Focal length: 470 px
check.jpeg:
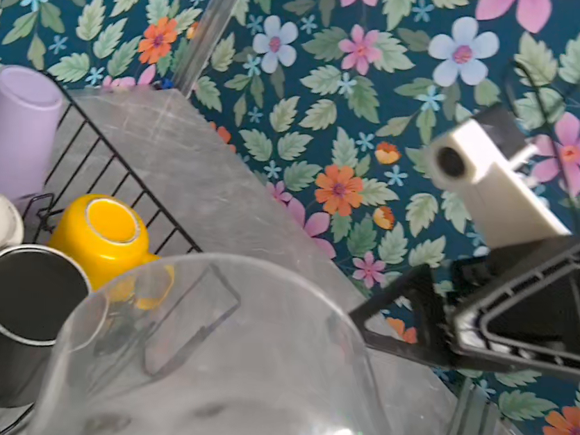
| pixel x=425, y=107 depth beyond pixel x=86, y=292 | 43.4 cm |
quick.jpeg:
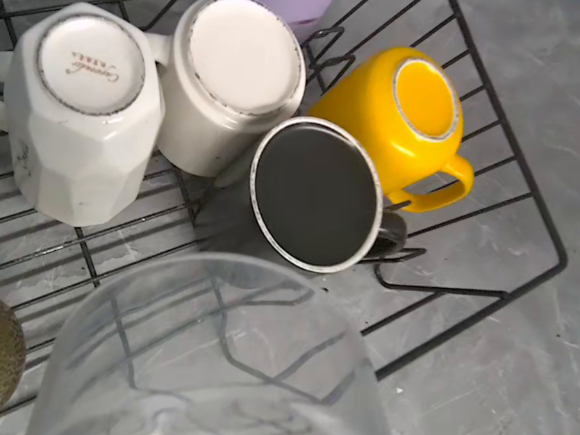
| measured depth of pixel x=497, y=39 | 56.0 cm |
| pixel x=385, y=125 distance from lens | 28.4 cm |
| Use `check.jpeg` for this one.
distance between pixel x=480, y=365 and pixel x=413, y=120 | 54.7 cm |
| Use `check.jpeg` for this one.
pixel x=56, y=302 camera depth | 30.8 cm |
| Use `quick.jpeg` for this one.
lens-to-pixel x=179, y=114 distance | 26.5 cm |
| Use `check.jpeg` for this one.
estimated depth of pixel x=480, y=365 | 27.8 cm |
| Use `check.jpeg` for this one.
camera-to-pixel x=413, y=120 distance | 77.4 cm |
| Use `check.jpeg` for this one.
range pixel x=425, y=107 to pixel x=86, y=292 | 59.7 cm |
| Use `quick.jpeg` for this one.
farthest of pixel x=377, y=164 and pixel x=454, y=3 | Pixel x=454, y=3 |
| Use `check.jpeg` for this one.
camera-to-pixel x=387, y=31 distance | 76.0 cm |
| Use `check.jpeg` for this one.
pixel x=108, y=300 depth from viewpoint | 9.1 cm |
